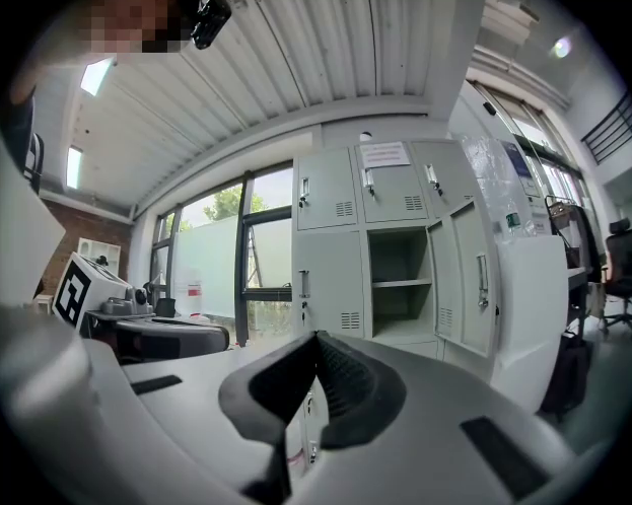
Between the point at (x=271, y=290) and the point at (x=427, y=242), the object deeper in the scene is the point at (x=271, y=290).
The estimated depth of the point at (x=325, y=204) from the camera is 650 mm.
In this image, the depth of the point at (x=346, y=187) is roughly 638 mm.
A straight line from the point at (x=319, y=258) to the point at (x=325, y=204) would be 240 mm long.
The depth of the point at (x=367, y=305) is 533 mm.
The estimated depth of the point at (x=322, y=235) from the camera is 614 mm.
